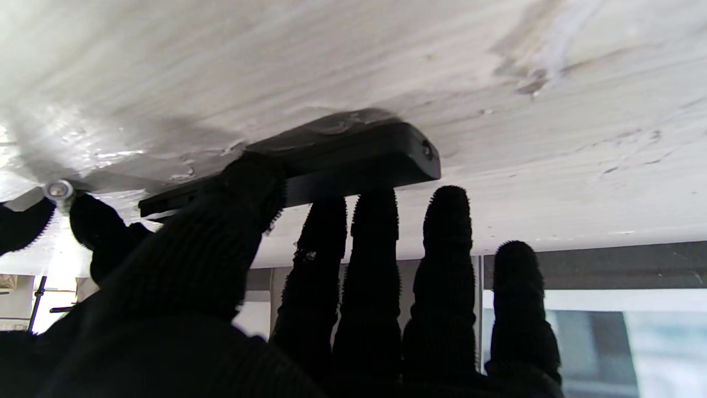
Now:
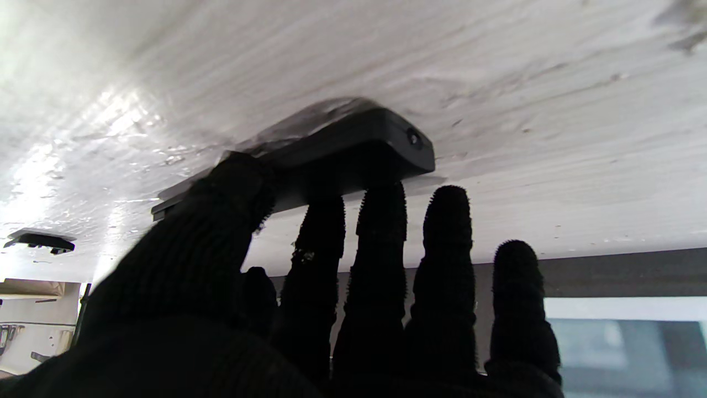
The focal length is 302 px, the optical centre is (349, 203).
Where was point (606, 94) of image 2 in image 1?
[479, 124]
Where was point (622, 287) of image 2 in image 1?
[559, 281]
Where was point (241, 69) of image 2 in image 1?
[151, 95]
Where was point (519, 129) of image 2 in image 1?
hidden
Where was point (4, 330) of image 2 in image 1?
out of view
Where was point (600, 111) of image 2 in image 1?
[480, 137]
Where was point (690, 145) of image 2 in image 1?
[570, 164]
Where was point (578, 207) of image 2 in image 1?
[498, 211]
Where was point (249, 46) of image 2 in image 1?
[153, 77]
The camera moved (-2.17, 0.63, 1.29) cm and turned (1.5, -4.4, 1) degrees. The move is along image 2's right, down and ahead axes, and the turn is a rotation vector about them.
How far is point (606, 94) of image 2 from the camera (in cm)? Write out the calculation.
Same point in image 1: (479, 124)
Lens distortion: small
Without the rotation = (479, 124) rotated by (-1.5, 4.4, -1) degrees = (505, 127)
Shift in x = 505 - 606 = -101 px
Pixels from centre = 505 - 349 = 156 px
Depth = (focal length * move right - pixels from centre * move ahead) / shift = (302 * (-2.17) - 156 * 1.29) / (-101) = (-655.34 - 201.24) / (-101) = -856.58 / (-101) = 8.5 cm
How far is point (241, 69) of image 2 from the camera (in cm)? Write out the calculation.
Same point in image 1: (151, 95)
Lens distortion: small
Without the rotation = (151, 95) rotated by (-1.5, 4.4, -1) degrees = (182, 112)
Shift in x = 182 - 241 = -59 px
Pixels from centre = 182 - 349 = -167 px
Depth = (focal length * move right - pixels from centre * move ahead) / shift = (302 * (-2.17) - (-167) * 1.29) / (-59) = (-655.34 - (-215.43)) / (-59) = -439.91 / (-59) = 7.5 cm
